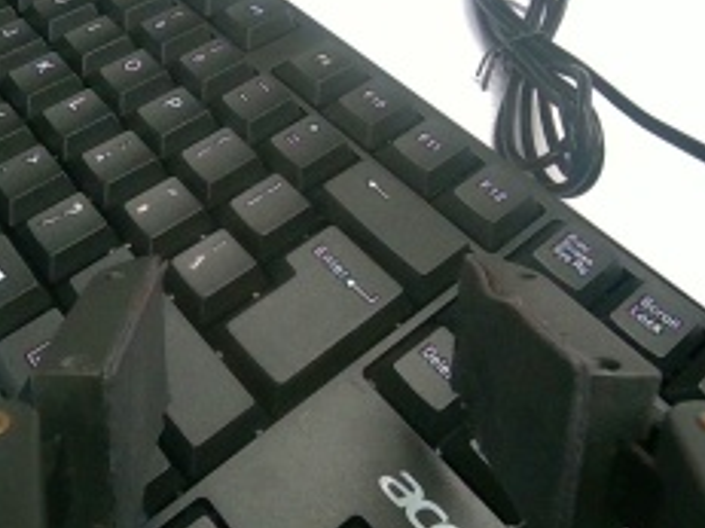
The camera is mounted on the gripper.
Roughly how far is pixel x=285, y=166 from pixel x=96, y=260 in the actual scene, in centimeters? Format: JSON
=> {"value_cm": 4.8}
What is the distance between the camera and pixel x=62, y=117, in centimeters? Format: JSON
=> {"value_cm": 15.3}
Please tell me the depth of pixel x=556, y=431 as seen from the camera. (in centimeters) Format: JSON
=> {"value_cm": 7.6}
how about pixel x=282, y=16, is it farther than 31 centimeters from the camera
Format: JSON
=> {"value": false}
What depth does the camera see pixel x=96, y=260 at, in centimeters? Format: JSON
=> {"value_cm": 13.5}
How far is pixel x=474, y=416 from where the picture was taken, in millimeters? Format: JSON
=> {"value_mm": 103}
